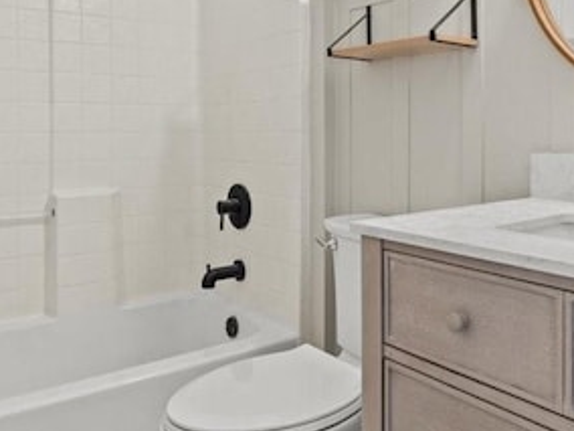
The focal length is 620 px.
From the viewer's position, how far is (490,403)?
924 mm

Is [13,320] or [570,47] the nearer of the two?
[570,47]

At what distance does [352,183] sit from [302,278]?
373 millimetres

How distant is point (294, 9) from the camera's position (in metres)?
2.04

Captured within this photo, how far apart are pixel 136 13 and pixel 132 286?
1104mm

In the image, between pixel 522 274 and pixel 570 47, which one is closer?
pixel 522 274

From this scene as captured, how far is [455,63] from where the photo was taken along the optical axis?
1.63 meters

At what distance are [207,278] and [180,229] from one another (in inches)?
23.2

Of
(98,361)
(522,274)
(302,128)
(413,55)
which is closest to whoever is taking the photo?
(522,274)

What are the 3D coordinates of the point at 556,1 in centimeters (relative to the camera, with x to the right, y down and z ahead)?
(63, -50, 135)

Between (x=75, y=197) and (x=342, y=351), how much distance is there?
1.21 meters

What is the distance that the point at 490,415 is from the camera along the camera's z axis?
925 mm

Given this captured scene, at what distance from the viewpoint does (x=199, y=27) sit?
262cm

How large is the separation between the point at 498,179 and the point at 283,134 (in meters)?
0.82

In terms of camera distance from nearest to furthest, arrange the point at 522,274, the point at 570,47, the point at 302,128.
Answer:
the point at 522,274 < the point at 570,47 < the point at 302,128

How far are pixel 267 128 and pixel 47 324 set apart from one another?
106cm

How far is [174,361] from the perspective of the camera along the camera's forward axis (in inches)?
75.2

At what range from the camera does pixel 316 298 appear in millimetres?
2120

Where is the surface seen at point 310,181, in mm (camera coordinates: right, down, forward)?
(82, -123, 2107)

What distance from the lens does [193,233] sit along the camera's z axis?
2.71 metres

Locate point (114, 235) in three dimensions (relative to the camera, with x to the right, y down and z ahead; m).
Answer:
(-0.66, 0.07, 2.47)

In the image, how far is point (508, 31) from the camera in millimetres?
1474
